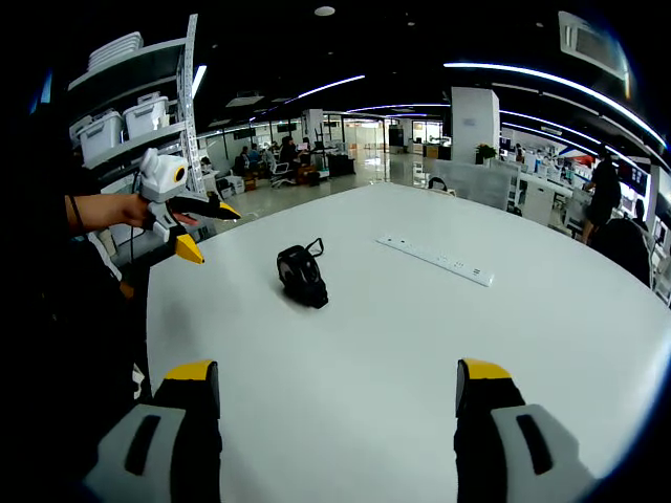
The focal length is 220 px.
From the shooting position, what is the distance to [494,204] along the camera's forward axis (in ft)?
2.736

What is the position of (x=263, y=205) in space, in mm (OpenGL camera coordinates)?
(-1240, 862, -3423)

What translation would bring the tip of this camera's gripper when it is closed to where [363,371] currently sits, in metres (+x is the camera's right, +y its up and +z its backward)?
(0.026, -0.081, -0.127)

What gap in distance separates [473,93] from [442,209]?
5191mm

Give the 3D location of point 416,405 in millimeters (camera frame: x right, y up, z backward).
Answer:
(89, -168, -202)

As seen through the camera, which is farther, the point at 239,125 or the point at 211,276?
the point at 239,125

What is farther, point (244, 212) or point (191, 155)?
point (244, 212)

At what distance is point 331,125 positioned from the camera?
5380mm

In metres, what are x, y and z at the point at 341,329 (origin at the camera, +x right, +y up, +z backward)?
(0.003, -0.106, -0.318)

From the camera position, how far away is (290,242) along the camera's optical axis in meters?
0.585

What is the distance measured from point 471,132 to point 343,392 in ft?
18.170

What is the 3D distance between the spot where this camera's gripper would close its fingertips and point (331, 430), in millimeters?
138

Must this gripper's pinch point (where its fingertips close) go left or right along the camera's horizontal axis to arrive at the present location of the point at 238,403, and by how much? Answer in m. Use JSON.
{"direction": "left", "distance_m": 0.128}

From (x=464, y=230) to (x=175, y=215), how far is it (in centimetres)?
72.6

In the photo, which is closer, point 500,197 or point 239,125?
point 500,197

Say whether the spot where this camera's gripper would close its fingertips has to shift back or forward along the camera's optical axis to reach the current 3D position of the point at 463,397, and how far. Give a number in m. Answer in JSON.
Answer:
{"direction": "back", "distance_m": 0.054}

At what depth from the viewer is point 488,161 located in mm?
2389

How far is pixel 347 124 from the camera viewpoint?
539.9 centimetres

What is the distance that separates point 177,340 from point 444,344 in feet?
1.419

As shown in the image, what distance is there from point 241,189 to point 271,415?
4.969m

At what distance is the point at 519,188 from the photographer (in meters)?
2.034

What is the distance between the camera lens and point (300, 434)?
18.2 centimetres

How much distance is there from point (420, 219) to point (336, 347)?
52.5cm

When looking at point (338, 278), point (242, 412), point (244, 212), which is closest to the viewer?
point (242, 412)

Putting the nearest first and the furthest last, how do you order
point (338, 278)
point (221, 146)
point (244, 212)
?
point (338, 278), point (244, 212), point (221, 146)

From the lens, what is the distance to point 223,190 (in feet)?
13.572

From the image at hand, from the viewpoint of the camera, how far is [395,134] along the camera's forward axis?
206.45 inches
